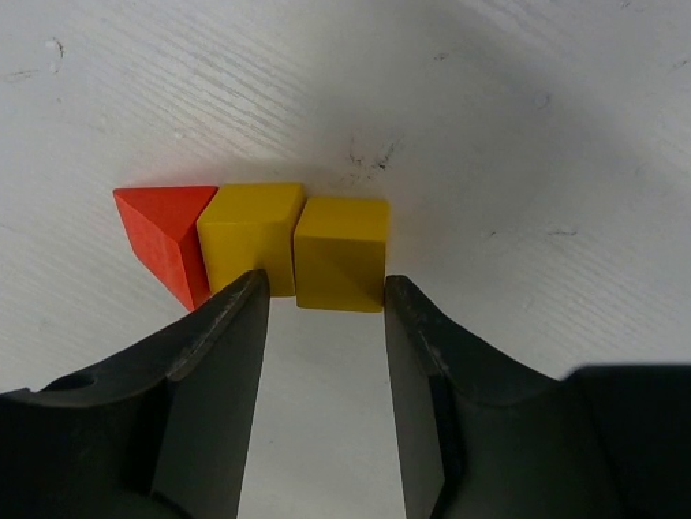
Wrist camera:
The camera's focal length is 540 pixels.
Suppose something hits the red wedge on the side next to the yellow cube at pixel (342, 250). Does the red wedge move right or left in the image?
left
When pixel columns are numbered from the right, which object has the smaller column index, the red wedge or the yellow cube at pixel (342, 250)?
the yellow cube
